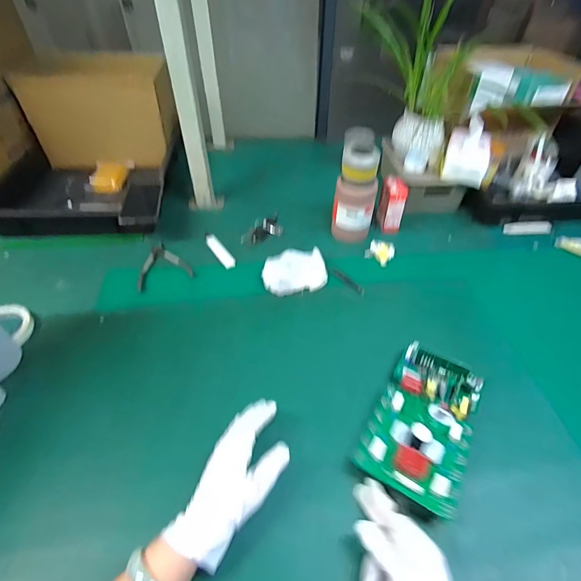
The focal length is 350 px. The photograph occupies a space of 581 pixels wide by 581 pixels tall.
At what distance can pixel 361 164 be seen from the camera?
2.228ft

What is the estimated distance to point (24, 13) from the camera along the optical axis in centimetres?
176.8

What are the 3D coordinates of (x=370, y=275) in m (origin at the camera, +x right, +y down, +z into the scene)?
(0.166, -0.033, 0.723)

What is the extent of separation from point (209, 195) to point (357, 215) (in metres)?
0.37

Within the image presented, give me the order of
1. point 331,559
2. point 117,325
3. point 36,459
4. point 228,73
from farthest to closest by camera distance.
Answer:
1. point 228,73
2. point 117,325
3. point 36,459
4. point 331,559

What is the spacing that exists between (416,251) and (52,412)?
2.378ft

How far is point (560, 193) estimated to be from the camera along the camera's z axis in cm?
79.2

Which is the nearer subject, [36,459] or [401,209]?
[36,459]

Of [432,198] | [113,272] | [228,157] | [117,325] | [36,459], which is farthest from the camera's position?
[228,157]

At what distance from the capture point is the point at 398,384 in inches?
20.69

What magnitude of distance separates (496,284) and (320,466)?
0.54 m

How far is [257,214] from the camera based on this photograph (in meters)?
0.87

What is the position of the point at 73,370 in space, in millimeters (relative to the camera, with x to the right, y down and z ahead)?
(-341, 125, 567)

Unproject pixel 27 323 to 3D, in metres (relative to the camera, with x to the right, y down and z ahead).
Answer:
(-0.451, 0.055, 0.620)

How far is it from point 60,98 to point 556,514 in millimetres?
1287

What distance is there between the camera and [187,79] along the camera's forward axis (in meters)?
0.69

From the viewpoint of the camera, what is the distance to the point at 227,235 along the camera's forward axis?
0.81 meters

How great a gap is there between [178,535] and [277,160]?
106.2 cm

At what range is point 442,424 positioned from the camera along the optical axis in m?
0.48

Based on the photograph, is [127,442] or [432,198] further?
[432,198]

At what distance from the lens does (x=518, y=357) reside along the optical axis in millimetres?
628

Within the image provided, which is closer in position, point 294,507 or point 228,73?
point 294,507

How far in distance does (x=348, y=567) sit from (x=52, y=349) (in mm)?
535
